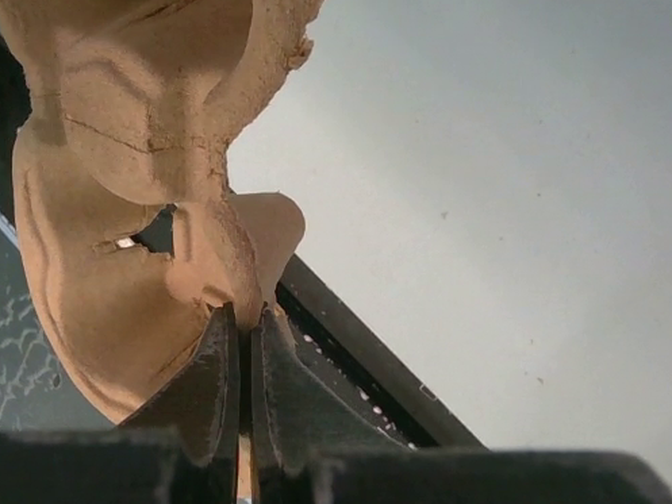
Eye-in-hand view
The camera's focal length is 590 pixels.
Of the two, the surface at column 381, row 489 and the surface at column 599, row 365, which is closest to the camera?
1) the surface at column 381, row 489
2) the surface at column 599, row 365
1)

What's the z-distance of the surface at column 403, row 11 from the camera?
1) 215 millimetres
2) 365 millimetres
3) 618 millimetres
2)

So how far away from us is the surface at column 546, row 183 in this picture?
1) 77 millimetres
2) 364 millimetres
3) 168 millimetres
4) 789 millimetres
2)

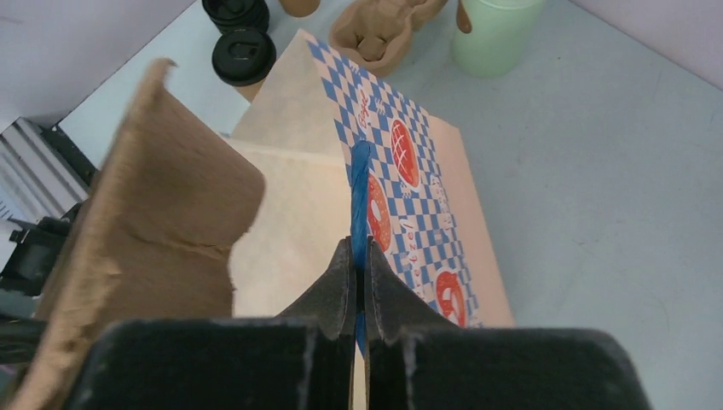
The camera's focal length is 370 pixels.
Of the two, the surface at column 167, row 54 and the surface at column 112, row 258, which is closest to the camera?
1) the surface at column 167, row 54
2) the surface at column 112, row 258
2)

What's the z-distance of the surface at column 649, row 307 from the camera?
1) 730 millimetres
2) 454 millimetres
2)

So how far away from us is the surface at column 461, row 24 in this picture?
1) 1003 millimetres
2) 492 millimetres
2)

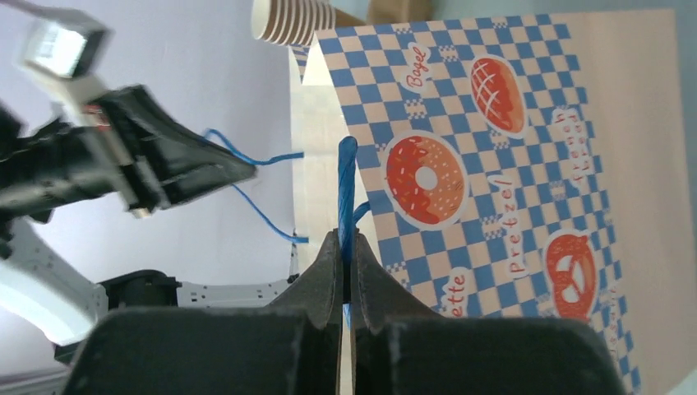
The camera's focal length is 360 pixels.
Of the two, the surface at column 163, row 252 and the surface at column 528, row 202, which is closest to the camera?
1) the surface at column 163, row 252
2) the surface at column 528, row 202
2)

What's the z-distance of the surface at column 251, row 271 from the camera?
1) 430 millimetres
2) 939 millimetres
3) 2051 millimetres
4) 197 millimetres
2)

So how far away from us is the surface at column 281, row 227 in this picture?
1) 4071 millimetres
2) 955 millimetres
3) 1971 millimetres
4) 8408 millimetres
2)

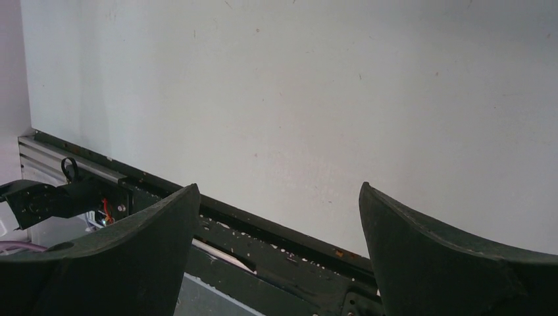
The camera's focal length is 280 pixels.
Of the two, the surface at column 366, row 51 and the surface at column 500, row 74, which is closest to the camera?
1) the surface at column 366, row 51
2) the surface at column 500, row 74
2)

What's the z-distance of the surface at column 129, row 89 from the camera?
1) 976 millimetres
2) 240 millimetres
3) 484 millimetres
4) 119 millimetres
3)

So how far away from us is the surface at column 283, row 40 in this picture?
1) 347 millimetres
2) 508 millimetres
1)

